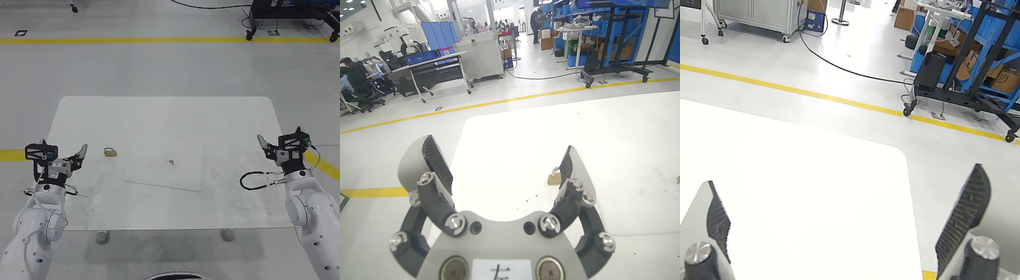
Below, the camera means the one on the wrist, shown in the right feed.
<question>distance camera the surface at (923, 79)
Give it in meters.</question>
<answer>2.358 m</answer>
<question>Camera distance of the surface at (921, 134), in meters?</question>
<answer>2.025 m</answer>
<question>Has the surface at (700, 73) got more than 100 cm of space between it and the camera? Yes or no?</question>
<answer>Yes</answer>
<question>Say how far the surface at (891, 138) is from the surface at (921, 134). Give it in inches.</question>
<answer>11.6 in</answer>
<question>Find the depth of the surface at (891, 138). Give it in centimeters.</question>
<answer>188.2 cm</answer>
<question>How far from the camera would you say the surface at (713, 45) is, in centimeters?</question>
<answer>258.6 cm</answer>
